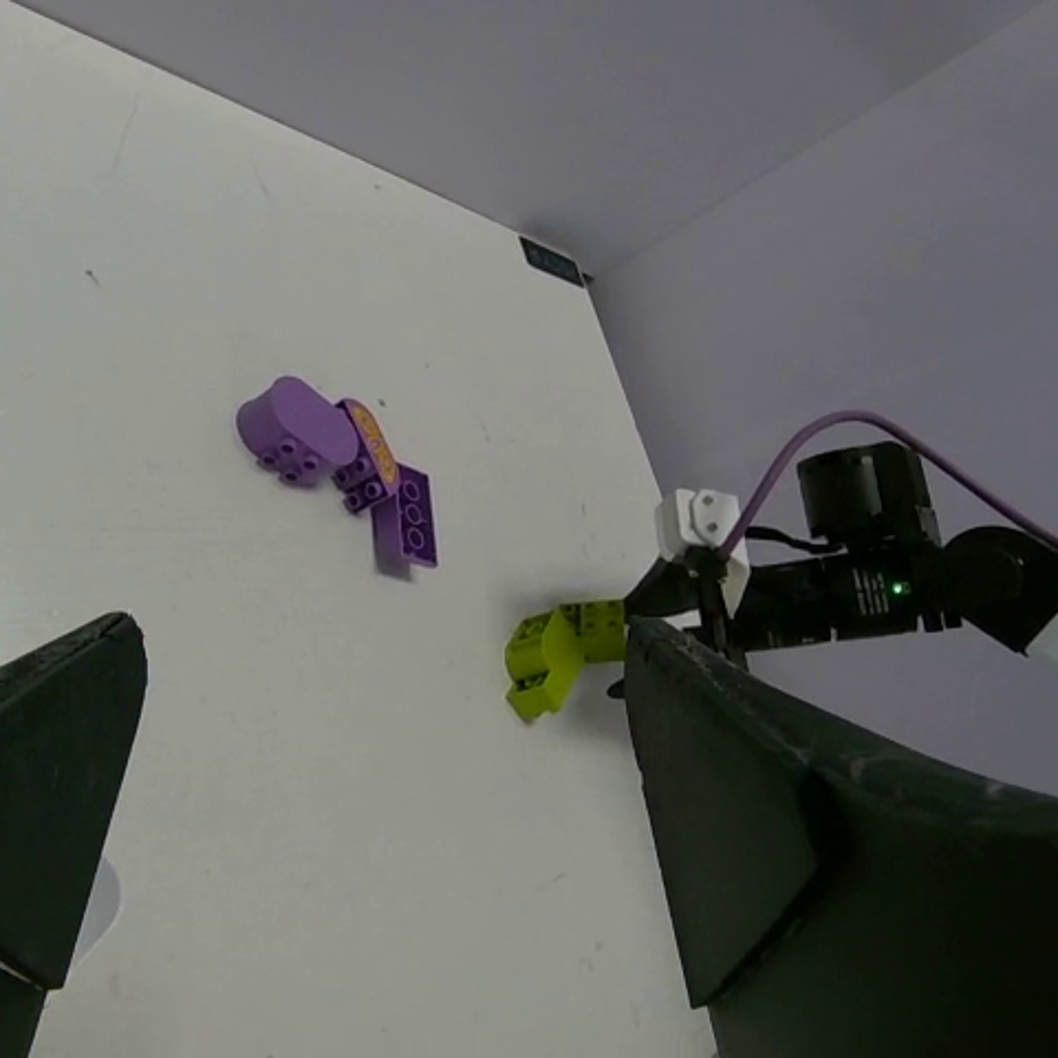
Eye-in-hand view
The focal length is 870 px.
- gripper opening for the purple rounded plastic brick seen at (298,435): 54 mm
- the purple rounded plastic brick seen at (298,435) camera range: 466 mm
